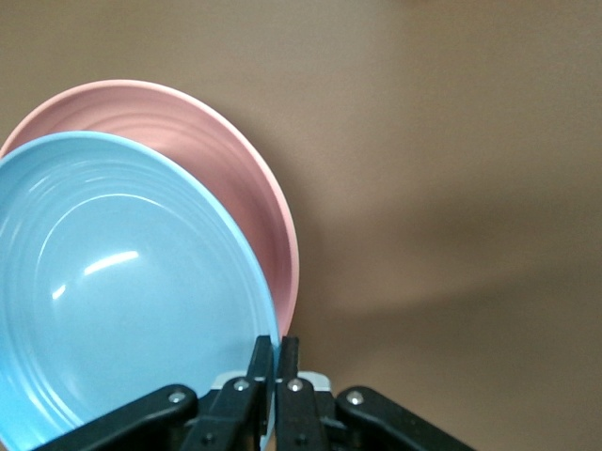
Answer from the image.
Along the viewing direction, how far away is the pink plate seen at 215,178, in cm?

21.9 cm

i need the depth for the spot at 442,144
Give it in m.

0.206 m

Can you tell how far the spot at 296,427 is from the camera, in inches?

3.5 in

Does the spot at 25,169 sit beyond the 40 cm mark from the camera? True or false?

False

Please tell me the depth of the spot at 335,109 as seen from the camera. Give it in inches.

8.4 in

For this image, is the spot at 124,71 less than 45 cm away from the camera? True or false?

True

